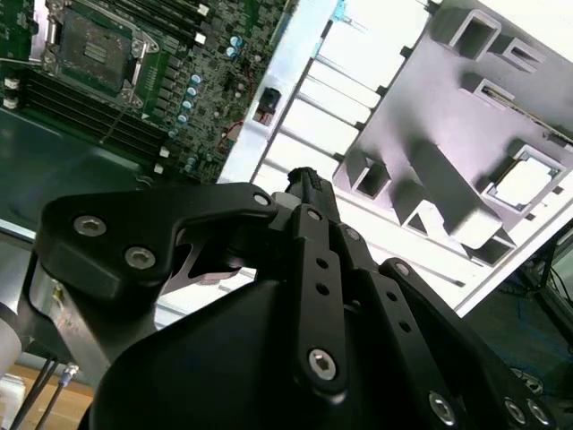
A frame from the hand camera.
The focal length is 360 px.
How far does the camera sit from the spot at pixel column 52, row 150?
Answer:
Roughly 330mm.
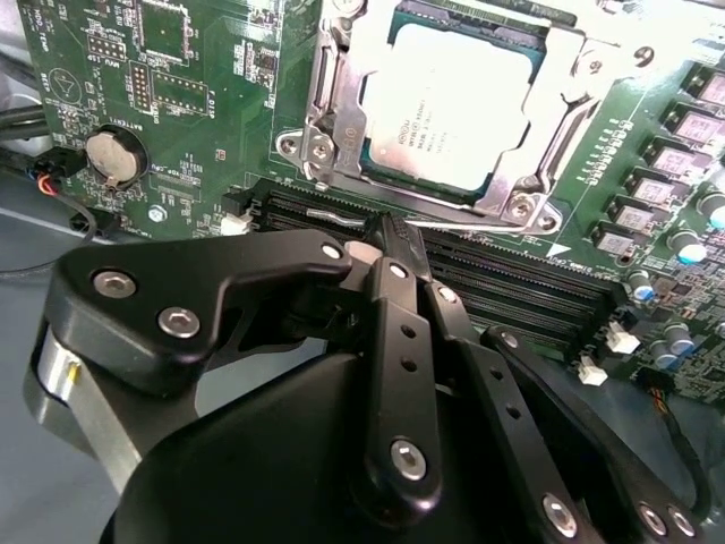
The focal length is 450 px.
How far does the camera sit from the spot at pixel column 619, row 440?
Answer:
Roughly 98mm.
